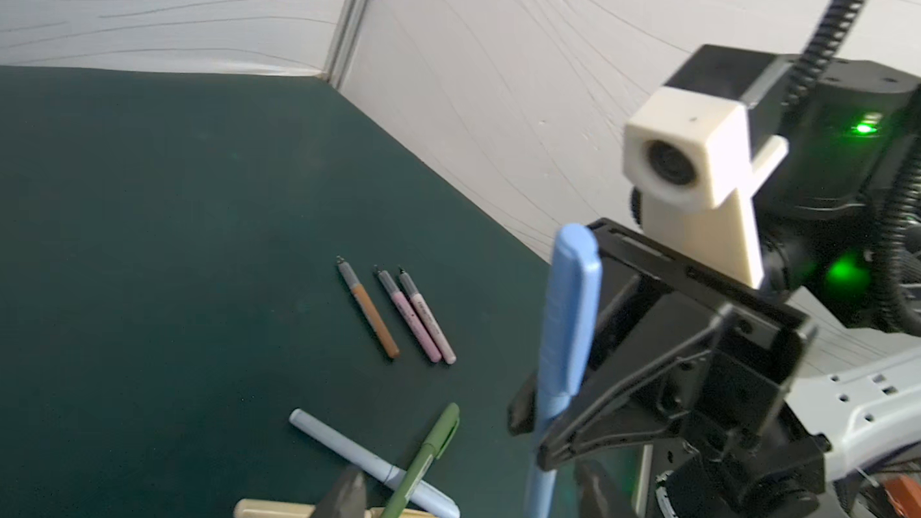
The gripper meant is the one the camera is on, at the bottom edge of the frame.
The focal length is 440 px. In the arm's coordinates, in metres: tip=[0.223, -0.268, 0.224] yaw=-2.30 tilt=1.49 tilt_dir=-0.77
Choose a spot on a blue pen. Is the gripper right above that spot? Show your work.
Blue pen: at (565, 352)
Where the gripper would land: below the picture
Gap right in the picture ≈ 0.032 m
Gap up in the picture ≈ 0.046 m
Picture right, in the arm's axes = (cos(yaw), sin(yaw)) = (cos(-2.30), sin(-2.30)) = (-0.666, -0.746)
Picture up, in the arm's axes = (-sin(yaw), cos(yaw)) = (0.746, -0.666)
Move = gap right × picture right + gap up × picture up = 0.032 × (-0.666, -0.746) + 0.046 × (0.746, -0.666) = (0.013, -0.055) m
New position = tip + move = (0.223, -0.268) + (0.013, -0.055) = (0.236, -0.323) m
Length of the move = √(0.013² + (-0.055)²) = 0.057 m
Lined up (within 0.02 m)? 0.057 ≥ 0.02, so no
